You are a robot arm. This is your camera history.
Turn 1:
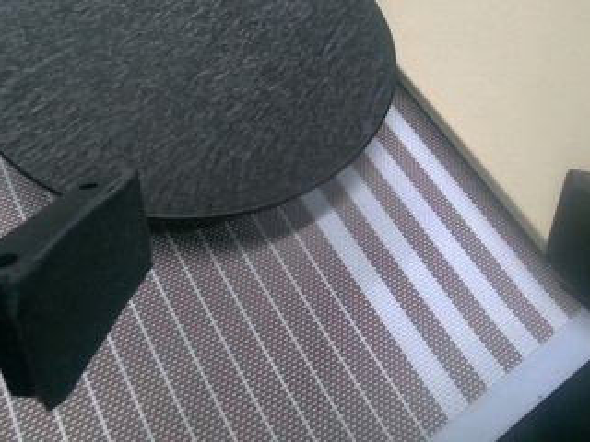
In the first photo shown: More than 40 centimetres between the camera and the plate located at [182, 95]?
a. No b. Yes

a

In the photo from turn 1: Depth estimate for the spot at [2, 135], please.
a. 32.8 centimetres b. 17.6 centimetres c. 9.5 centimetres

b

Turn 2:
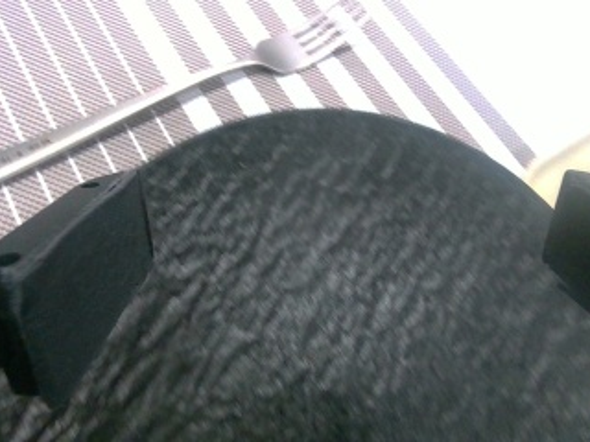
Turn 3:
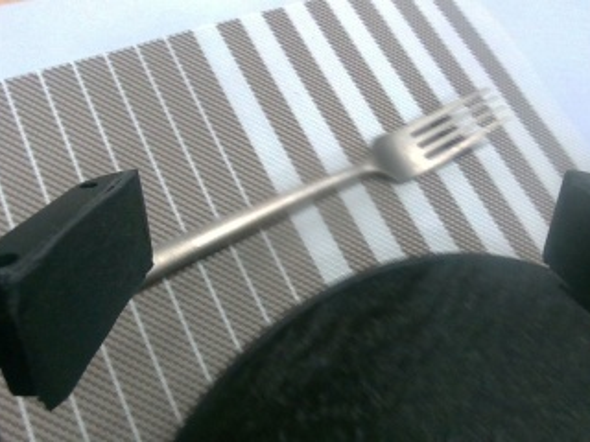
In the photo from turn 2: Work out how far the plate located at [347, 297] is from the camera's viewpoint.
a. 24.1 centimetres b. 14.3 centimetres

b

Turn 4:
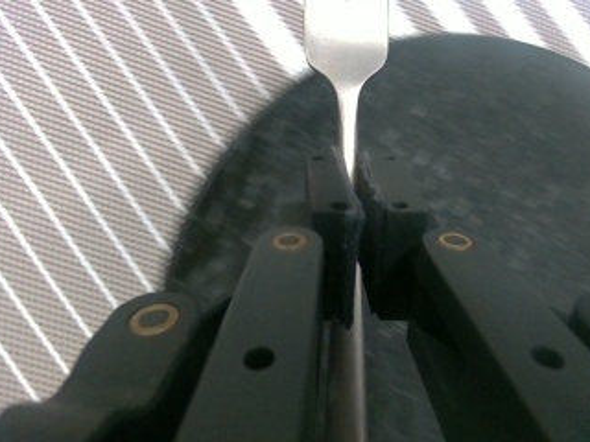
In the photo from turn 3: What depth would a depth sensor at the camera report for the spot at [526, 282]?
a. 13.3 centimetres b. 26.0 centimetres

a

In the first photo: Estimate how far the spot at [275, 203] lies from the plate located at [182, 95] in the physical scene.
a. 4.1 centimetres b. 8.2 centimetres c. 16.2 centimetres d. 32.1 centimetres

b

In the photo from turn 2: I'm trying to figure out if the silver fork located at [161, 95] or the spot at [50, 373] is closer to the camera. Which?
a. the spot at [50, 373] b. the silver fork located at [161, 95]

a

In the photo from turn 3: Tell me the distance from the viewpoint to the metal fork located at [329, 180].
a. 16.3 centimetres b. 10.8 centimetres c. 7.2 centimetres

a

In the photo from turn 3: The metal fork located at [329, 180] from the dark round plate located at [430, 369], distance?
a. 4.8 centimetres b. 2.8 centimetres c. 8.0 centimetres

c

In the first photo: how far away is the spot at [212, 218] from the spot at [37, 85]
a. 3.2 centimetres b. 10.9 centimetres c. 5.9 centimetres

b

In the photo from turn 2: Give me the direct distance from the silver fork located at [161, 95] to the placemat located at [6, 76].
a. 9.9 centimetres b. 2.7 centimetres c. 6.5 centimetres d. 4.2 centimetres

c

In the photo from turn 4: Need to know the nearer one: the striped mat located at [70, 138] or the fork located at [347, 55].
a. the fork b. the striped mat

a

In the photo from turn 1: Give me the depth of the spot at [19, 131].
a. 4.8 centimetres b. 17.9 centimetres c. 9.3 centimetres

b

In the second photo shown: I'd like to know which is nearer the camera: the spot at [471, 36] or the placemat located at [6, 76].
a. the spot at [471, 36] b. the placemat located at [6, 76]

b

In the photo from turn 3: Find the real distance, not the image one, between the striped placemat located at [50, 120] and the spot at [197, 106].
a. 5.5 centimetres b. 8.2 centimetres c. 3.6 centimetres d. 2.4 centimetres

a

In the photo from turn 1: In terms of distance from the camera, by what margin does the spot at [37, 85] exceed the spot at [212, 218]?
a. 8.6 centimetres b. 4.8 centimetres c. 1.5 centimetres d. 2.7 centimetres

d

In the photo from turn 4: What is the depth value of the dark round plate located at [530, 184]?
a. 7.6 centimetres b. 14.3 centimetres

b

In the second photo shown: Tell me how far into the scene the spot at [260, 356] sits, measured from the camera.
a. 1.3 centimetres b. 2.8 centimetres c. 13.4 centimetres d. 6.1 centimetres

c

